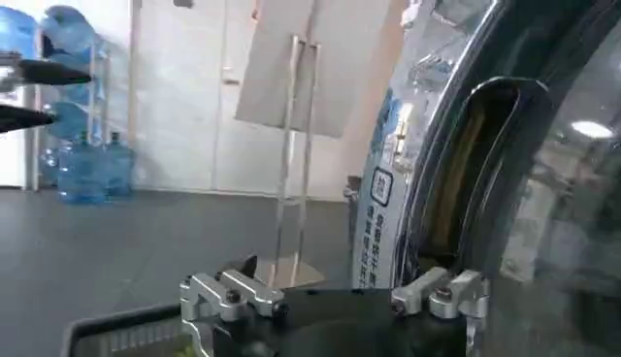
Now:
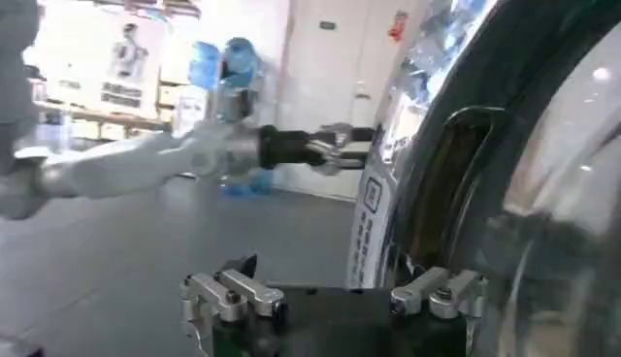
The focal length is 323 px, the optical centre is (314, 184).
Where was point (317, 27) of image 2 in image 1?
[171, 3]
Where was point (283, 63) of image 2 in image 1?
[133, 43]
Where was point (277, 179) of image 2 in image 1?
[137, 179]
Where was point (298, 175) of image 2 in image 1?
[163, 171]
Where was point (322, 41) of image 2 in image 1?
[179, 19]
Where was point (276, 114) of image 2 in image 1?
[130, 103]
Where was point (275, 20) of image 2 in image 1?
out of view
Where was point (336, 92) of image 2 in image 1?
[201, 77]
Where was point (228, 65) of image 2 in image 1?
[52, 41]
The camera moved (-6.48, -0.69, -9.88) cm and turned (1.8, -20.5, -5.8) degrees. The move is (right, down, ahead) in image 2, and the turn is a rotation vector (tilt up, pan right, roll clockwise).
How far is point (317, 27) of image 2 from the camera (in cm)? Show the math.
Same point in image 1: (171, 3)
Lens distortion: small
Corrected for the turn = (171, 3) rotated by (-1.8, 20.5, 5.8) degrees = (312, 22)
Disparity in x = 312 - 317 = -5 px, too small to triangulate
Depth ≈ 325.3 cm
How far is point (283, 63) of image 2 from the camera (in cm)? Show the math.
Same point in image 1: (133, 43)
Lens distortion: small
Corrected for the turn = (133, 43) rotated by (-1.8, 20.5, 5.8) degrees = (278, 60)
Disparity in x = 278 - 283 = -5 px, too small to triangulate
Depth ≈ 332.5 cm
